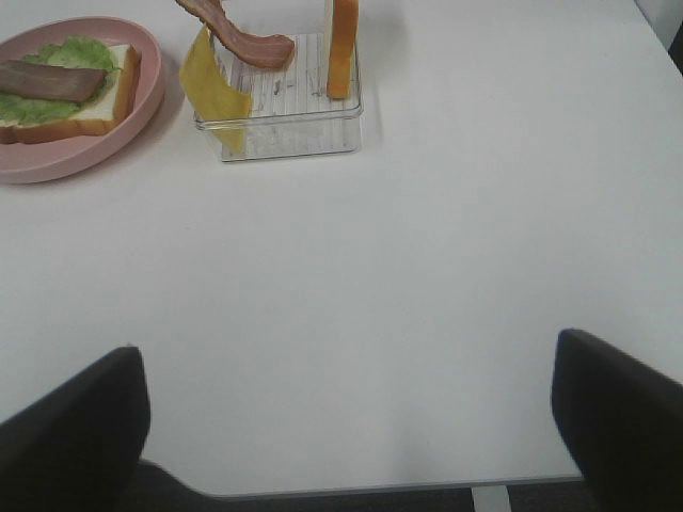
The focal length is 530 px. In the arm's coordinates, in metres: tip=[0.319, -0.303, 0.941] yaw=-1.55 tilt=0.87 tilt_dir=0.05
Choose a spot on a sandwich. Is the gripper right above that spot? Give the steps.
Sandwich: at (44, 116)
Spot straight below the gripper: (342, 469)
Gap right in the picture ≈ -0.255 m
Gap up in the picture ≈ 0.284 m
Picture right, in the arm's axes = (cos(yaw), sin(yaw)) = (cos(-1.55), sin(-1.55)) = (0.021, -1.000)
Picture up, in the arm's axes = (-sin(yaw), cos(yaw)) = (1.000, 0.021)
Move = gap right · picture right + gap up · picture up = -0.255 · (0.021, -1.000) + 0.284 · (1.000, 0.021) = (0.279, 0.261) m
New position = tip + move = (0.319, -0.303) + (0.279, 0.261) = (0.598, -0.042) m
Length of the move = √(0.279² + 0.261²) = 0.382 m
Lined up (within 0.02 m)? 0.382 ≥ 0.02, so no
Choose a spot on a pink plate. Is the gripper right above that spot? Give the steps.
Pink plate: at (48, 160)
Spot straight below the gripper: (342, 469)
Gap right in the picture ≈ -0.251 m
Gap up in the picture ≈ 0.250 m
Picture right, in the arm's axes = (cos(yaw), sin(yaw)) = (cos(-1.55), sin(-1.55)) = (0.021, -1.000)
Picture up, in the arm's axes = (-sin(yaw), cos(yaw)) = (1.000, 0.021)
Move = gap right · picture right + gap up · picture up = -0.251 · (0.021, -1.000) + 0.250 · (1.000, 0.021) = (0.245, 0.256) m
New position = tip + move = (0.319, -0.303) + (0.245, 0.256) = (0.564, -0.047) m
Length of the move = √(0.245² + 0.256²) = 0.354 m
Lined up (within 0.02 m)? 0.354 ≥ 0.02, so no
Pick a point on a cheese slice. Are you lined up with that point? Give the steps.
Cheese slice: at (337, 42)
Spot straight below the gripper: (342, 469)
Gap right in the picture ≈ -0.002 m
Gap up in the picture ≈ 0.319 m
Picture right, in the arm's axes = (cos(yaw), sin(yaw)) = (cos(-1.55), sin(-1.55)) = (0.021, -1.000)
Picture up, in the arm's axes = (-sin(yaw), cos(yaw)) = (1.000, 0.021)
Move = gap right · picture right + gap up · picture up = -0.002 · (0.021, -1.000) + 0.319 · (1.000, 0.021) = (0.319, 0.009) m
New position = tip + move = (0.319, -0.303) + (0.319, 0.009) = (0.638, -0.294) m
Length of the move = √(0.319² + 0.009²) = 0.319 m
Lined up (within 0.02 m)? 0.319 ≥ 0.02, so no
